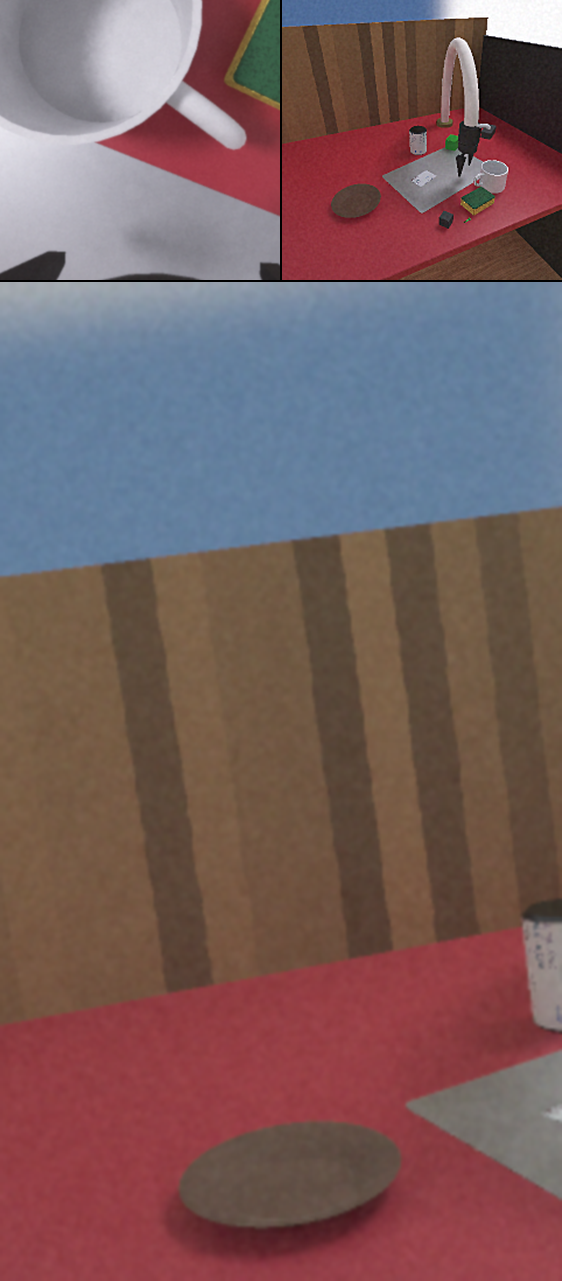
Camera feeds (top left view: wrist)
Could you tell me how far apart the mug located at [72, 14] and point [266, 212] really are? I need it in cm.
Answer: About 14.6 centimetres.
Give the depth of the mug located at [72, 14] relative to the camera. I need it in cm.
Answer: About 20.1 centimetres.
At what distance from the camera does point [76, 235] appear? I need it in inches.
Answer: About 8.5 inches.
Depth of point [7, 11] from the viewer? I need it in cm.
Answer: About 18.4 centimetres.
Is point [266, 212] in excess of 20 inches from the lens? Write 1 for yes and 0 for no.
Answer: 0
